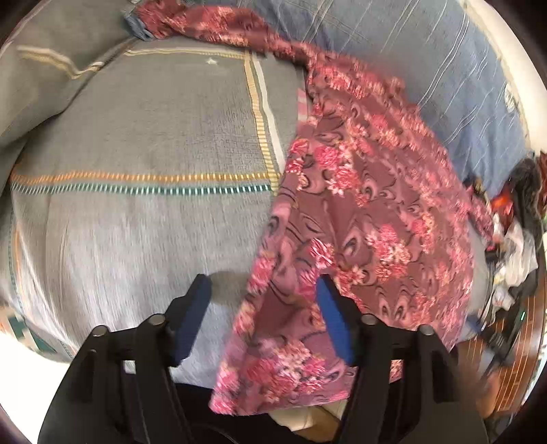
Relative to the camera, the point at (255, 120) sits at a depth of 6.8 inches.
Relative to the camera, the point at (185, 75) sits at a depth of 6.8 inches.
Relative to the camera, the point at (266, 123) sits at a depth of 6.8 inches.
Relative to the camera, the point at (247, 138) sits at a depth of 6.5 inches.
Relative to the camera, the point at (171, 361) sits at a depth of 2.4 inches.
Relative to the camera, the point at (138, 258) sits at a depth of 4.6 inches.
